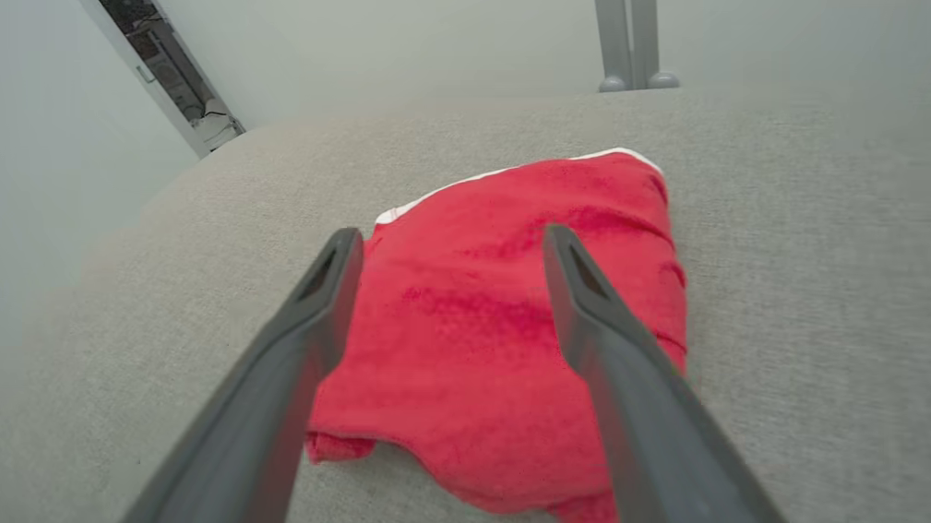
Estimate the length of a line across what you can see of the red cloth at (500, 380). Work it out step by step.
Actual span ~ 15.7 cm
Opposite edges: (466, 500), (563, 160)
Apparent span = sqrt((563 - 466)**2 + (500 - 160)**2) = 354 px
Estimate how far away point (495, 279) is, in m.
0.194
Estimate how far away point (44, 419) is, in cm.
33.1
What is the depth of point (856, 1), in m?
0.491
